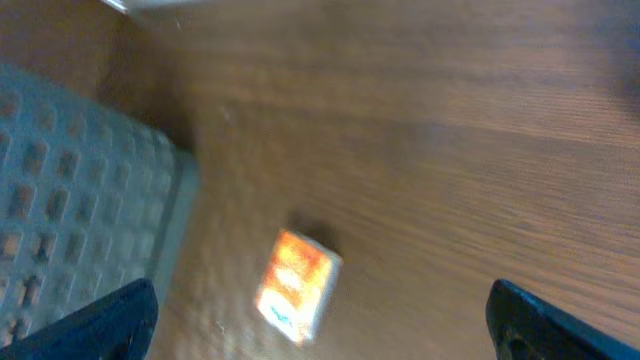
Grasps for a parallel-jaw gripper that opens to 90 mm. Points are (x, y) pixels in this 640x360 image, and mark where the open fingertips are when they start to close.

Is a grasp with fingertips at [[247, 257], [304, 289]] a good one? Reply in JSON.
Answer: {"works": false, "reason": "finger_hits_object"}

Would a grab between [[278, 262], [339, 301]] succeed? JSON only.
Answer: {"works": true}

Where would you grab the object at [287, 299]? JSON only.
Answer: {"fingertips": [[302, 343], [334, 241]]}

